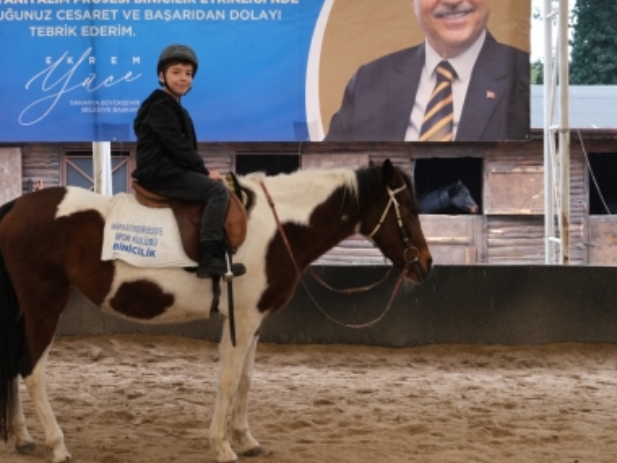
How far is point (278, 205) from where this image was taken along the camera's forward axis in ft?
18.1

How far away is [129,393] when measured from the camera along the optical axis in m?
7.15

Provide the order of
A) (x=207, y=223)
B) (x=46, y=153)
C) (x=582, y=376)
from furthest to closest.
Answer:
(x=46, y=153)
(x=582, y=376)
(x=207, y=223)

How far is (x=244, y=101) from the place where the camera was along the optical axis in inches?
361

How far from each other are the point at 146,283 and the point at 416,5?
520cm

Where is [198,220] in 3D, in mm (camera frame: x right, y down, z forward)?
(-639, -66, 5259)

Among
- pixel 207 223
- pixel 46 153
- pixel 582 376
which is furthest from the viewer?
pixel 46 153

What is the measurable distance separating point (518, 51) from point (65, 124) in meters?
4.61

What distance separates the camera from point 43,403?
518cm

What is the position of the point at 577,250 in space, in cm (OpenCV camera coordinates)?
(540, 39, 1898)

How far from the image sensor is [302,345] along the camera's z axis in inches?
359

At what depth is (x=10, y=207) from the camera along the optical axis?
17.8ft

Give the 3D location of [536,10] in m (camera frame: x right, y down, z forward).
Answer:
(6.54, -6.38, 26.87)

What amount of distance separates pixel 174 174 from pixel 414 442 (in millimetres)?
2296

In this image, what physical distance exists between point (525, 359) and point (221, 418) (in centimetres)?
447

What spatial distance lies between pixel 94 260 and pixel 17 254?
48 centimetres

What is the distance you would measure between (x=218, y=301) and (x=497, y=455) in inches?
75.0

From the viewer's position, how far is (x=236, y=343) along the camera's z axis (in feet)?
17.3

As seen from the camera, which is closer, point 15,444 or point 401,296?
point 15,444

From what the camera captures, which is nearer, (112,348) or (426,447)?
(426,447)

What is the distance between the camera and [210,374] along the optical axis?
316 inches

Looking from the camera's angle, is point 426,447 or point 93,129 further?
point 93,129

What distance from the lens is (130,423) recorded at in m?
6.26
